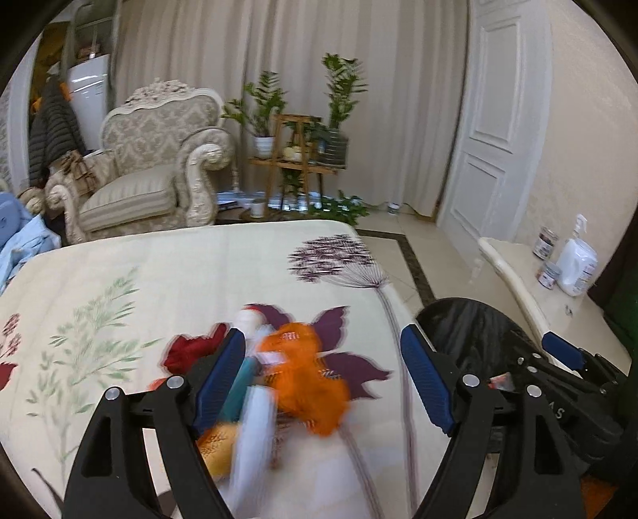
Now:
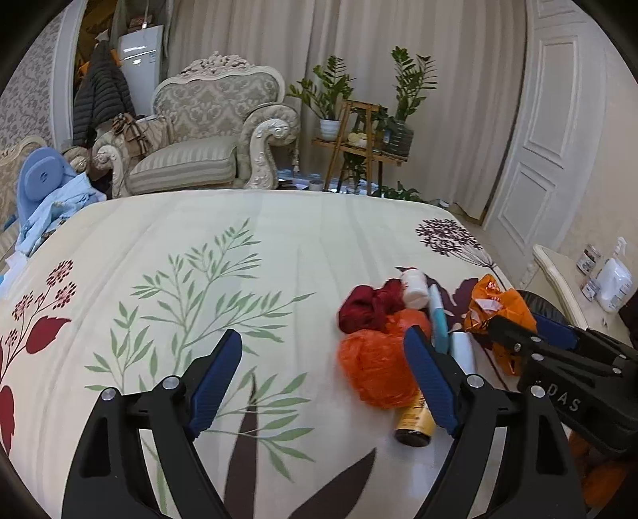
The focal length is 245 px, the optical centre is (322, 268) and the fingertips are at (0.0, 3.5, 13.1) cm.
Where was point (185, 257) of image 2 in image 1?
[83, 310]
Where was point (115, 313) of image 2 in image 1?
[41, 359]
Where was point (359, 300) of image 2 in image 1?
[173, 350]
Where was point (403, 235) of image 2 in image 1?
[270, 265]
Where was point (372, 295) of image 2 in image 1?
[183, 345]
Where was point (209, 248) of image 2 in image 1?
[101, 299]
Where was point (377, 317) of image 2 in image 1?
[183, 367]
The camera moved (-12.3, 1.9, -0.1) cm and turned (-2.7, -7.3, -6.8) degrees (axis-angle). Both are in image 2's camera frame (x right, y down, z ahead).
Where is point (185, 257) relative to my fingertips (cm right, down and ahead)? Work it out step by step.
Same point in image 1: (83, 310)
Lens distortion: too large to triangulate
Estimated depth ≈ 22.3 cm
Right of the camera ≈ -14.1 cm
Down from the camera ≈ -1.1 cm
Offset = (right, down, depth) - fingertips = (-14.1, -1.1, 22.3) - (0.0, 3.5, 13.1) = (-14.1, -4.6, 9.2) cm
Is that point where the fingertips would close? no
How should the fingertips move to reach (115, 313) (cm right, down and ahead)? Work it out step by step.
Same point in image 1: (41, 359)
Lens distortion: too large to triangulate
Estimated depth ≈ 15.4 cm
Right of the camera ≈ -18.1 cm
Down from the camera ≈ 4.0 cm
Offset = (right, down, depth) - fingertips = (-18.1, 4.0, 15.4) - (0.0, 3.5, 13.1) = (-18.1, 0.5, 2.3) cm
Is that point where the fingertips would close? no
